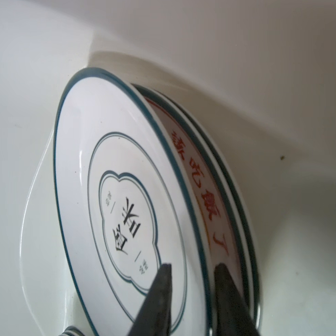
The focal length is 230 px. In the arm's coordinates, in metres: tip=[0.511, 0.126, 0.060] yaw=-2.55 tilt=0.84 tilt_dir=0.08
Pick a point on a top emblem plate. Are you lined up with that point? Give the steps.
Top emblem plate: at (113, 190)
Going straight down, the gripper lands at: (191, 272)
Gap right in the image: about -0.080 m
Gap up in the image: about 0.015 m
Image right, in the arm's axes = (cos(yaw), sin(yaw)) = (cos(-2.55), sin(-2.55)) = (-0.830, -0.558)
Image up, in the arm's axes = (-sin(yaw), cos(yaw)) = (0.558, -0.830)
Move = gap right * image right + gap up * image up = -0.080 * (-0.830, -0.558) + 0.015 * (0.558, -0.830) = (0.075, 0.032) m
New position = tip + move = (0.511, 0.126) + (0.075, 0.032) = (0.586, 0.158) m
Length of the move = sqrt(0.075^2 + 0.032^2) = 0.082 m
Lined up (within 0.02 m)? 0.082 >= 0.02, so no
